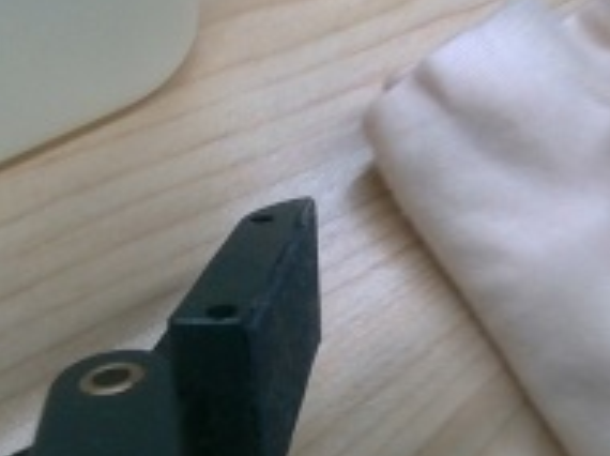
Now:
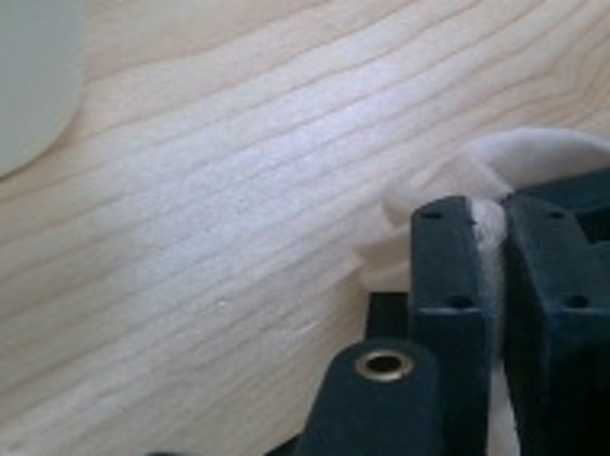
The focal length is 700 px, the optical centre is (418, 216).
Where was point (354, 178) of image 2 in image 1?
hidden
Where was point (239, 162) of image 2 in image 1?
[350, 101]
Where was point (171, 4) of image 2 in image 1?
out of view
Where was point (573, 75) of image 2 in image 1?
out of view
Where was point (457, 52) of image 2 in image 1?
out of view
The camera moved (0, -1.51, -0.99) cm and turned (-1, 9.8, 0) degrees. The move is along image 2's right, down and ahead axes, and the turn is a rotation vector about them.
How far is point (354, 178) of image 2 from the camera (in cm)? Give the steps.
In image 1: hidden, so can't triangulate
Estimated depth ≈ 16.3 cm
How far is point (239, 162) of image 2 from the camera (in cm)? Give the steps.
In image 1: (350, 101)
Lens distortion: small
Without the rotation = (350, 101) rotated by (1, -9.8, 0) degrees = (225, 84)
Shift in y = 84 - 162 = -78 px
Pixels from centre = 84 - 216 = -132 px
Depth = (focal length · move down - pixels from centre · move ahead) / shift = (700 · (-1.51) - (-132) · (-0.99)) / (-78) = (-1057 - 130.68) / (-78) = -1187.68 / (-78) = 15.2 cm
